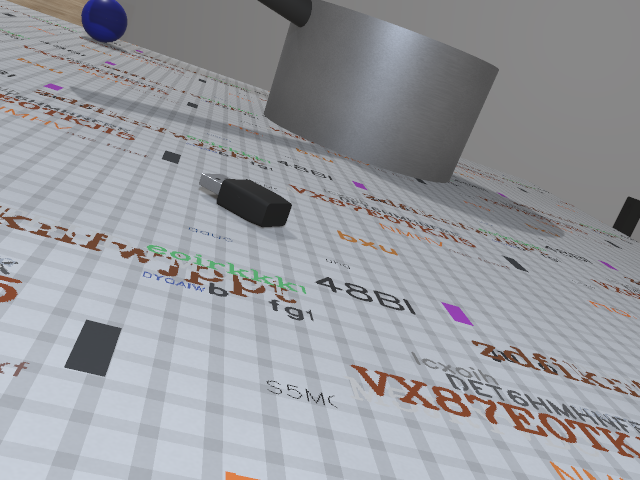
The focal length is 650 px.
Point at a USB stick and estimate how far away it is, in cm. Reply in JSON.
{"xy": [248, 200], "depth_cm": 22.8}
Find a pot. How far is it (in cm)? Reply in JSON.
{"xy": [375, 89], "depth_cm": 45.5}
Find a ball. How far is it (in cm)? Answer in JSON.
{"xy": [104, 20], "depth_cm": 59.0}
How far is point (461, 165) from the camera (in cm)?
70.2
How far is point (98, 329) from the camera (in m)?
0.128
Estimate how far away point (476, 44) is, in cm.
353.6
